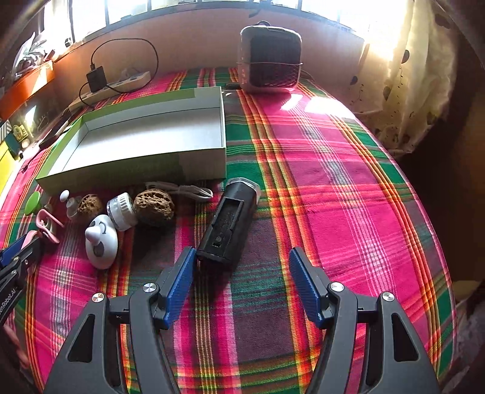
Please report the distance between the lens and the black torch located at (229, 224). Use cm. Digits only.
12.0
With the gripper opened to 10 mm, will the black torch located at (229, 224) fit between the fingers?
no
